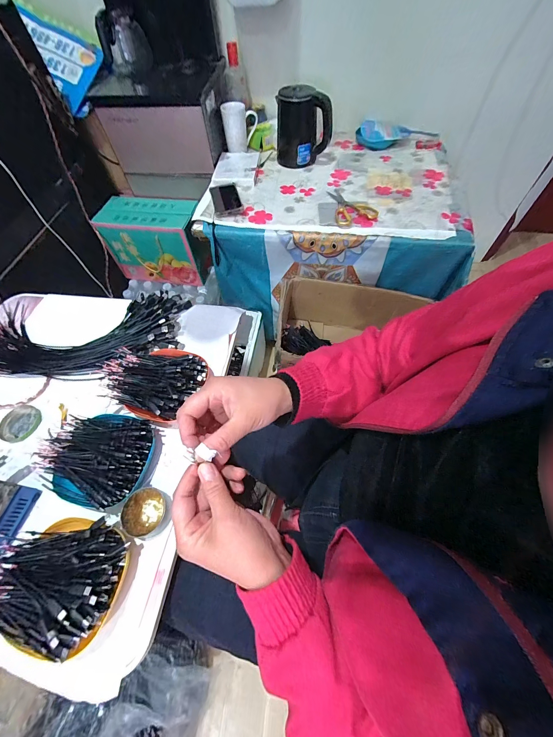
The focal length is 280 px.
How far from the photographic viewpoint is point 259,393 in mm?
298

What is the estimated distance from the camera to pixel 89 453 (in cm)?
41.0

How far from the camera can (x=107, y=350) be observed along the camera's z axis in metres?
0.553

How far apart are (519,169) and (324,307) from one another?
3.235 feet

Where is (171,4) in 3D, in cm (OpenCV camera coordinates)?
(-27.3, -94.6, 72.4)

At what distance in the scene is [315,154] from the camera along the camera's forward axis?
2.934ft

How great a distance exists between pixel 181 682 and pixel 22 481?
1.741ft

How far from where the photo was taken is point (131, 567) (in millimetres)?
380

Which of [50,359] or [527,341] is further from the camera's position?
[50,359]

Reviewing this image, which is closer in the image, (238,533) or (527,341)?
(527,341)

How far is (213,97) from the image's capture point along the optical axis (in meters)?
0.799

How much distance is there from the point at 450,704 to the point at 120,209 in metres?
1.227

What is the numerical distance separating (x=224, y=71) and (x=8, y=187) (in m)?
0.680

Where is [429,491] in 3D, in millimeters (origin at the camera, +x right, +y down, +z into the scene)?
(122, 98, 221)

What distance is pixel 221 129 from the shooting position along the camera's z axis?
0.858 metres

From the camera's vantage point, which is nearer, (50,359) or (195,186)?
(50,359)

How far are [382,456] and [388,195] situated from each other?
0.802 metres

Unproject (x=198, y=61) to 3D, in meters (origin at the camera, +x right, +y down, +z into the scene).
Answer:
(-0.225, -0.886, 0.804)

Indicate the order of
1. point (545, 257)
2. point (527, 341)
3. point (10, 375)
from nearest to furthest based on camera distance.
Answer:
1. point (527, 341)
2. point (545, 257)
3. point (10, 375)

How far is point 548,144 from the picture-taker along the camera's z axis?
3.268ft

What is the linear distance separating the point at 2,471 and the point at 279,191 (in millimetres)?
907

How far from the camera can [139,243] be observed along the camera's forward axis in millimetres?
933

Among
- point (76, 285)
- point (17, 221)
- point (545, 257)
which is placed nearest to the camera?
point (545, 257)
